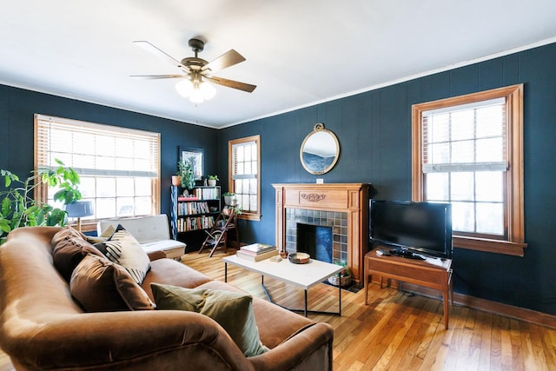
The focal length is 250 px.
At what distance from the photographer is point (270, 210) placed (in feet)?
15.3

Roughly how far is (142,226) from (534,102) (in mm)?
4933

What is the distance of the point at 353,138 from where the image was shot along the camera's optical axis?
3559mm

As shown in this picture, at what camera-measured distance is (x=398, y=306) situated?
2.65 meters

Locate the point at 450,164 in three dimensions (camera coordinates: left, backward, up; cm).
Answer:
(-190, -278, 23)

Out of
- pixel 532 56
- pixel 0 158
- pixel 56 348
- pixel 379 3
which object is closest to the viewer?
pixel 56 348

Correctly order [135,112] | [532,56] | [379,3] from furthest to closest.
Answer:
[135,112] > [532,56] > [379,3]

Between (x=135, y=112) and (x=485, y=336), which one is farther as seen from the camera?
(x=135, y=112)

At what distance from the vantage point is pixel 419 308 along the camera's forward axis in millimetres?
2596

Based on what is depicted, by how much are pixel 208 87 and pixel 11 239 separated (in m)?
1.70

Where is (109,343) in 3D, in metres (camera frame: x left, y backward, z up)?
(0.37, -0.56, -0.35)

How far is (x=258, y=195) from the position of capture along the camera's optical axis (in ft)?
16.0

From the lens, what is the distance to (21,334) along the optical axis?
0.56m

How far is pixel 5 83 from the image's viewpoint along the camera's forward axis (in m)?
3.19

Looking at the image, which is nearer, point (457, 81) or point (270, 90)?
point (457, 81)

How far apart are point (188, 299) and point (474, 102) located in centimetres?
320

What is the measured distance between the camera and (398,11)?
190 centimetres

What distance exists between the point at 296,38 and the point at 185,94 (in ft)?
3.63

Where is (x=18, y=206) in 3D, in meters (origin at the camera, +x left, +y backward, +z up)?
(3.20, -3.12, -0.26)

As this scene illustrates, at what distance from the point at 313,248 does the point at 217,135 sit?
325cm

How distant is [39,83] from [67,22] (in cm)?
182

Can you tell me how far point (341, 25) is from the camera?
2.06 meters
